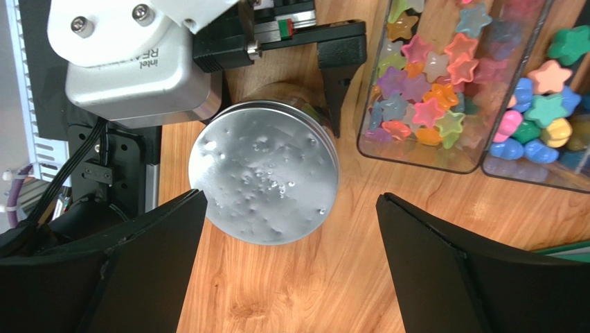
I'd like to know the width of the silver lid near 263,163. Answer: roughly 8.2 cm
